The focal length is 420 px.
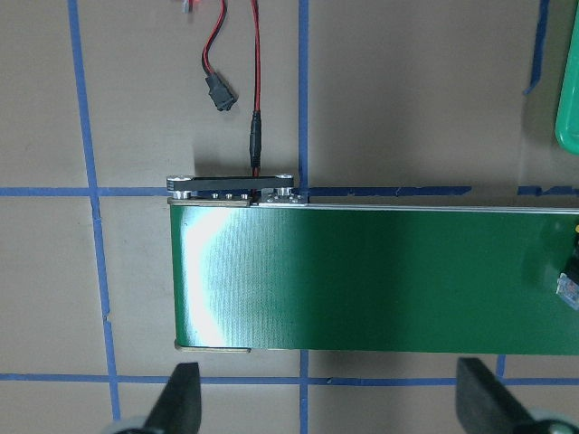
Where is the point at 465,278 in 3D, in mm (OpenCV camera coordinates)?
(170, 59, 412)

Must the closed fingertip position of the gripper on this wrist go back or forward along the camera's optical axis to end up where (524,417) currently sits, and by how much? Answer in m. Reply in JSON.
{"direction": "back", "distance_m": 0.050}

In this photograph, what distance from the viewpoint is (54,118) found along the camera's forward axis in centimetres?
46.2

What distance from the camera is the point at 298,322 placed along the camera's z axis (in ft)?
1.40

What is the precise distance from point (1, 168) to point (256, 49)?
320 millimetres

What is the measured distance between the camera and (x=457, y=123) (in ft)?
1.49

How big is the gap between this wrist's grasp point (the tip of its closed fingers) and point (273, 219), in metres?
0.25

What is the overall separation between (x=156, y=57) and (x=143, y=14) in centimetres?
4.4

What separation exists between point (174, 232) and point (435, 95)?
12.11 inches

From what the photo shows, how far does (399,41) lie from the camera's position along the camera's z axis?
17.17 inches

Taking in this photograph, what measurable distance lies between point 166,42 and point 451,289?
38.8 centimetres

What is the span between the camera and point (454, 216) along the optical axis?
1.308ft

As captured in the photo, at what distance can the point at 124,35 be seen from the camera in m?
0.44

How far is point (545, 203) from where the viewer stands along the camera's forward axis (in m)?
0.47

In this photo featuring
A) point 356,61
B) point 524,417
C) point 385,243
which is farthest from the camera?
point 356,61

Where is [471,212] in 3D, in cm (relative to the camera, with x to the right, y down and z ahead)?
(17.0, -0.6, 39.7)

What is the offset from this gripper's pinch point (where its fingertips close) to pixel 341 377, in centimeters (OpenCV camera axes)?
(4.9, 14.0, 36.1)

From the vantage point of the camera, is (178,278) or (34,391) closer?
(178,278)

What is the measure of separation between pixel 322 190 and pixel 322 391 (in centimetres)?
25.6

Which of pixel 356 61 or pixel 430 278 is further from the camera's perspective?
pixel 356 61

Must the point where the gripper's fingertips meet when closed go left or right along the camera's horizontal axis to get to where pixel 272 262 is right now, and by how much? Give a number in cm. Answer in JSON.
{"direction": "left", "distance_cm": 3.1}

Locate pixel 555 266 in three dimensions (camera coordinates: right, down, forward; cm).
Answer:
(25.6, 4.6, 40.7)

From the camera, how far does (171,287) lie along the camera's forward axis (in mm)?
502

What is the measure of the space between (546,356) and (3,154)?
2.233 feet

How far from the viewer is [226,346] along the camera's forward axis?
43.4 centimetres

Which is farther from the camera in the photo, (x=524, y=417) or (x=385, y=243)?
(x=385, y=243)

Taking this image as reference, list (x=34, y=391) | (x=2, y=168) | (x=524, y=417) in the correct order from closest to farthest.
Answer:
(x=524, y=417) < (x=2, y=168) < (x=34, y=391)
